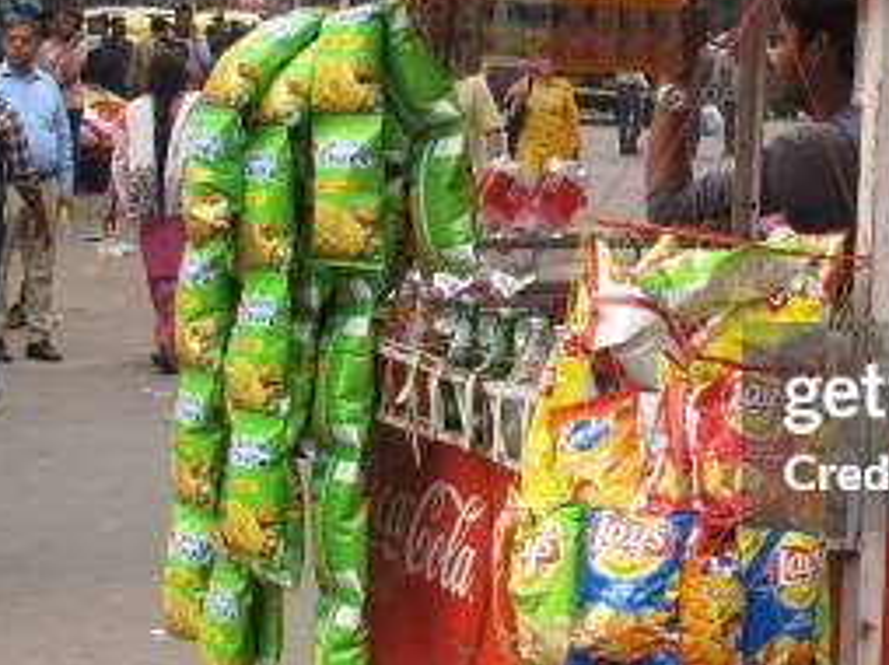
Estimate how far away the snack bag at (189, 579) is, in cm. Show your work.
Endpoints: (198, 504), (177, 637)
True size ≈ 25.9 cm
Apparent size = √((198 - 177)² + (637 - 504)²) = 135 px
Focal length ≈ 2290 px
Depth = focal length × true size / apparent size = 2290 × 25.9 / 135 = 439.3 cm
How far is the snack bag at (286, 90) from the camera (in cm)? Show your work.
Endpoints: (302, 48), (294, 127)
True size ≈ 14.5 cm
Apparent size = √((302 - 294)² + (127 - 48)²) = 79 px
Depth = focal length × true size / apparent size = 2290 × 14.5 / 79 = 420.3 cm
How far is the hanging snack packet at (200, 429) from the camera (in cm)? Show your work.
Endpoints: (199, 368), (195, 504)
True size ≈ 26.0 cm
Apparent size = √((199 - 195)² + (504 - 368)²) = 136 px
Depth = focal length × true size / apparent size = 2290 × 26.0 / 136 = 437.8 cm
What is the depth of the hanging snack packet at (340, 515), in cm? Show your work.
Endpoints: (340, 446), (340, 590)
True size ≈ 26.4 cm
Apparent size = 590 - 446 = 144 px
Depth = focal length × true size / apparent size = 2290 × 26.4 / 144 = 419.8 cm
